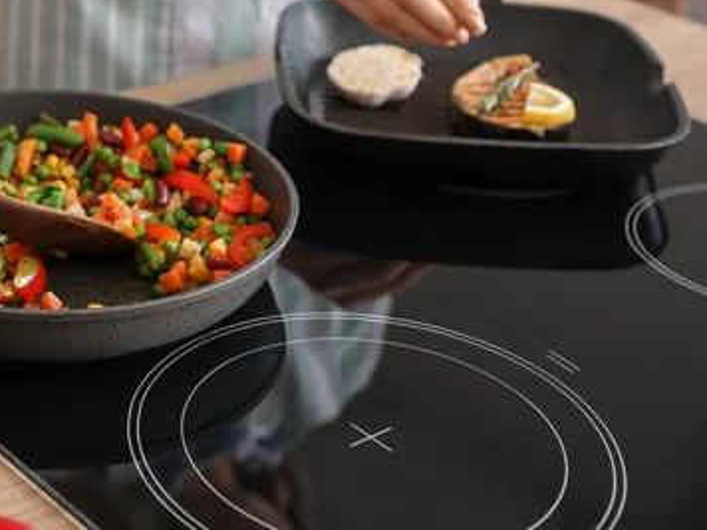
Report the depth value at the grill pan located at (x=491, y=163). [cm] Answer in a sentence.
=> From where the picture was taken, the grill pan located at (x=491, y=163) is about 137.1 centimeters away.
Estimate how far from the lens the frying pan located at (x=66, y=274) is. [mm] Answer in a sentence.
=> From where the picture was taken, the frying pan located at (x=66, y=274) is about 1259 millimeters away.
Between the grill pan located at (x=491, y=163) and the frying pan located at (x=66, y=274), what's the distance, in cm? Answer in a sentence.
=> The estimated distance from the frying pan located at (x=66, y=274) to the grill pan located at (x=491, y=163) is 29.0 centimeters.
